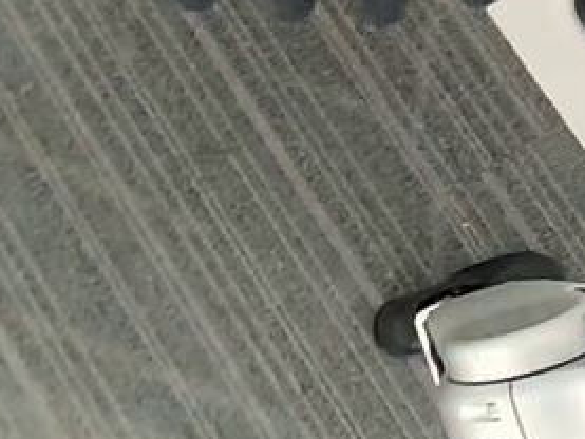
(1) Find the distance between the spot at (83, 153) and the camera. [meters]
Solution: 0.66
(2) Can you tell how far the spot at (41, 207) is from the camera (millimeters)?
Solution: 661
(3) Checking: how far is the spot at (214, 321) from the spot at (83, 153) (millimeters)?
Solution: 207
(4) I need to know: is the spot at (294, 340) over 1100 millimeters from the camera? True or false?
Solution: False.
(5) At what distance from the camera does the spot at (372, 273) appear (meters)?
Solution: 0.64
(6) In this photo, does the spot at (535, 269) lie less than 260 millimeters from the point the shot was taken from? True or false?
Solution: False.
